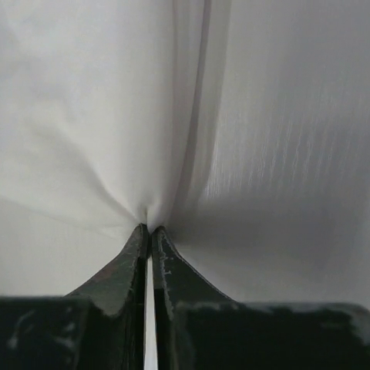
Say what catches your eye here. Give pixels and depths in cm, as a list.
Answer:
- cloth (42, 108): 16.0 cm

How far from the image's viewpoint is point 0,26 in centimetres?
16.2

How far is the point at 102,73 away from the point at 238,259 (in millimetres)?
93

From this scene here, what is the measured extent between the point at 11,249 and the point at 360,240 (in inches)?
8.18

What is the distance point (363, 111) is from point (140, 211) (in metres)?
0.088

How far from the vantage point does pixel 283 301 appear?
12.7 cm

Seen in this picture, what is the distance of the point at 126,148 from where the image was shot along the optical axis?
13.8 centimetres

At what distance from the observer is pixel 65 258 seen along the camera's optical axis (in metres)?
0.188

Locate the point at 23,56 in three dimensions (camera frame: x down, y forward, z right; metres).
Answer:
(-0.063, 0.159, -0.080)

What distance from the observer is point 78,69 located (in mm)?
143

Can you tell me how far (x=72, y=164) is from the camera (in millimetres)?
157

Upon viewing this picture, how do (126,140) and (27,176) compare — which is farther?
(27,176)

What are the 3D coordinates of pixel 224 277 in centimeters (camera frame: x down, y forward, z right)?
(3.8, 13.7, 1.6)

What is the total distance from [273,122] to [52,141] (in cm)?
10.7

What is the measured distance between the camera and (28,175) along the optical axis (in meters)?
0.174

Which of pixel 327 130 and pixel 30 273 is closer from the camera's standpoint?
pixel 327 130

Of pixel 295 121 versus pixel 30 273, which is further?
pixel 30 273

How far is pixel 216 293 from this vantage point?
7.7 cm
